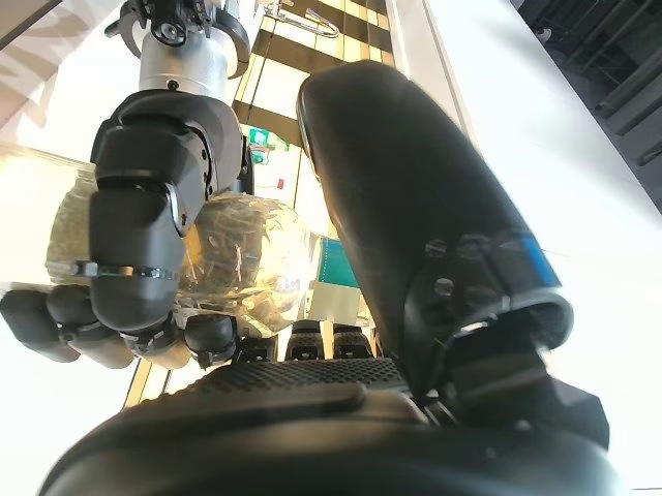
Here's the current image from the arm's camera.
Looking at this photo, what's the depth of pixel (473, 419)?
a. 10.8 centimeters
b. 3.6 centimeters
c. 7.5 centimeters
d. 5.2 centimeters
d
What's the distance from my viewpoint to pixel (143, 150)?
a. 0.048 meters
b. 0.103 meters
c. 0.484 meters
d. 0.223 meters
b
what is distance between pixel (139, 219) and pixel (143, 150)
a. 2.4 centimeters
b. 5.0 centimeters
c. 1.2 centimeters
a
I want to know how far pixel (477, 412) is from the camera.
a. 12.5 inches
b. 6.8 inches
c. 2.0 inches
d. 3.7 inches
c
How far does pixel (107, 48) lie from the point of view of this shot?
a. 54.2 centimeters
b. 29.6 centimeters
b
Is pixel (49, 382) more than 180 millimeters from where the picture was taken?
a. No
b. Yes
b
